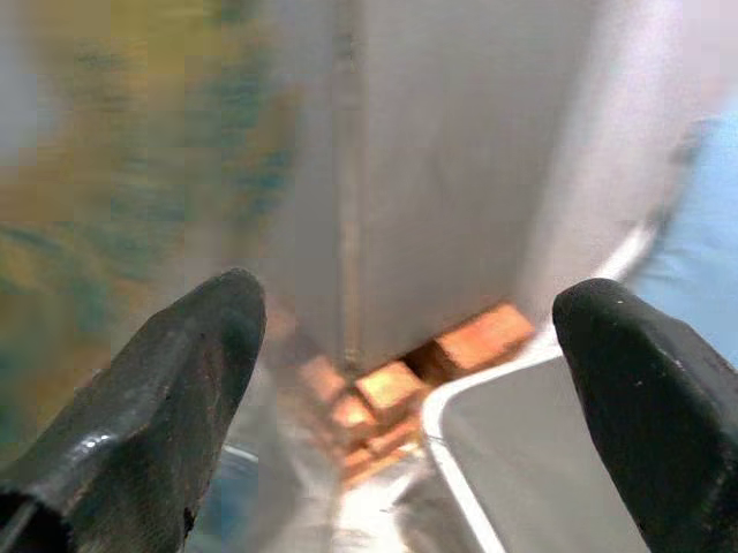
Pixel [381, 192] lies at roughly 55.0 centimeters from the camera.
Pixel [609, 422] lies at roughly 8.1 centimeters from the camera.
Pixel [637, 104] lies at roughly 69.2 centimeters from the camera.
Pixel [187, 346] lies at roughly 6.7 centimeters from the camera.
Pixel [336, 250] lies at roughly 57.0 centimeters from the camera.
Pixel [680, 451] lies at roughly 6.4 centimeters from the camera.
